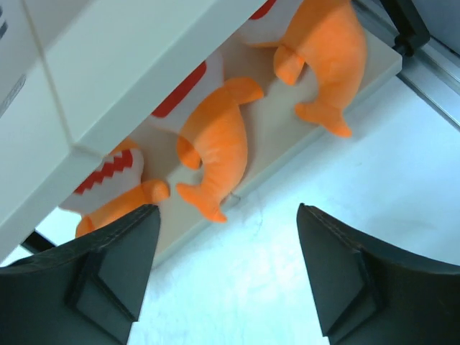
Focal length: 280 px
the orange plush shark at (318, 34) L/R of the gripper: Right.
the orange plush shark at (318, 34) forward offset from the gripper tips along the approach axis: 18.6 cm.
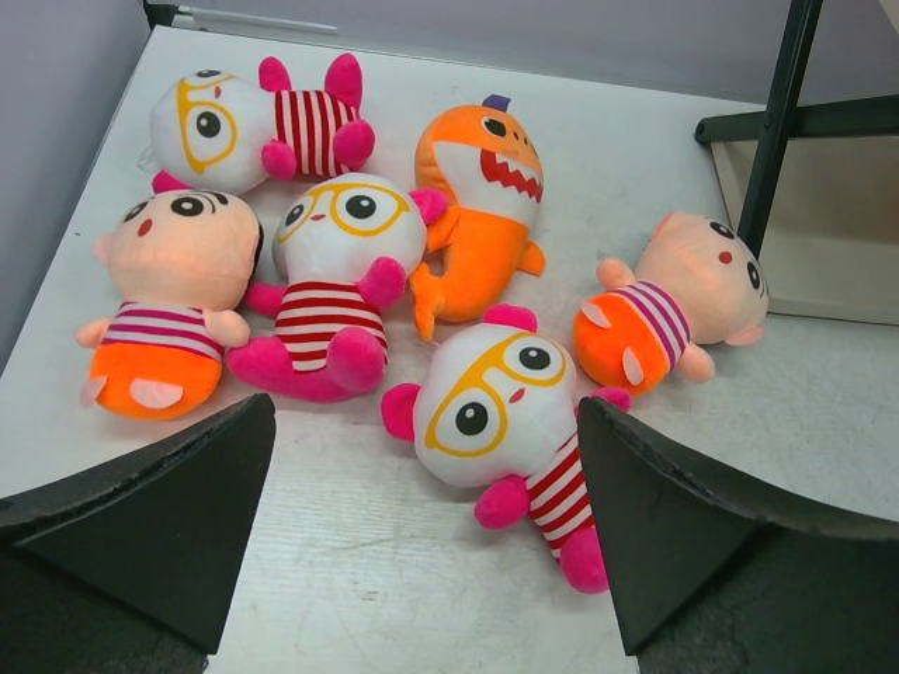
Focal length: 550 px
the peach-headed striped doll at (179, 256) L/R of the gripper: Left.
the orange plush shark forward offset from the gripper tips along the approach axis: 31.5 cm.
